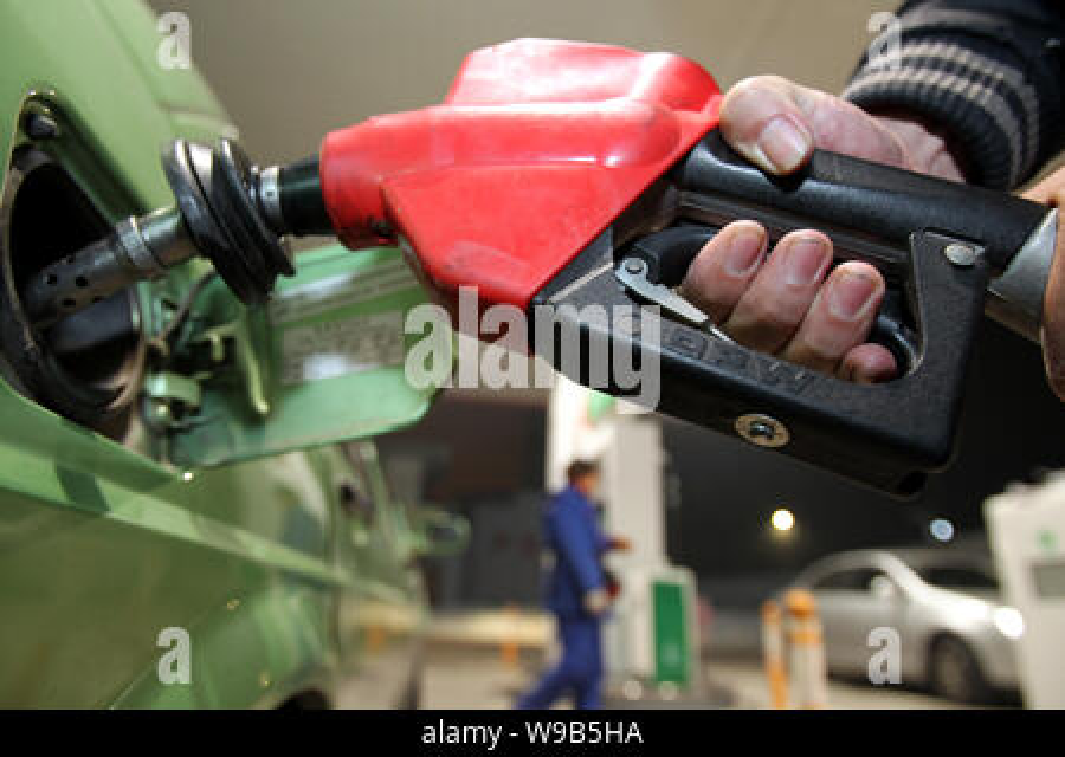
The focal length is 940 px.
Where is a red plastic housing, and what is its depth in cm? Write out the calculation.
Pixel: (517, 159)
Endpoints: (337, 225), (715, 88)
Apparent size = √((715 − 337)² + (225 − 88)²) = 402 px
True size ≈ 14.9 cm
Distance = focal length × true size ÷ apparent size = 940 × 14.9 ÷ 402 = 34.8 cm
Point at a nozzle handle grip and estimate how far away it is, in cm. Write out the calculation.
Pixel: (867, 197)
Endpoints: (678, 169), (1037, 225)
Apparent size = √((1037 − 678)² + (225 − 169)²) = 363 px
True size ≈ 13.8 cm
Distance = focal length × true size ÷ apparent size = 940 × 13.8 ÷ 363 = 35.7 cm
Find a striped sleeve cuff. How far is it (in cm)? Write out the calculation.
Pixel: (959, 102)
Endpoints: (867, 60), (1040, 150)
Apparent size = √((1040 − 867)² + (150 − 60)²) = 195 px
True size ≈ 9.2 cm
Distance = focal length × true size ÷ apparent size = 940 × 9.2 ÷ 195 = 44.3 cm
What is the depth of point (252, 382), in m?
0.420
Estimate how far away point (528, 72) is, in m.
0.376
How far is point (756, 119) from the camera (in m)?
0.360
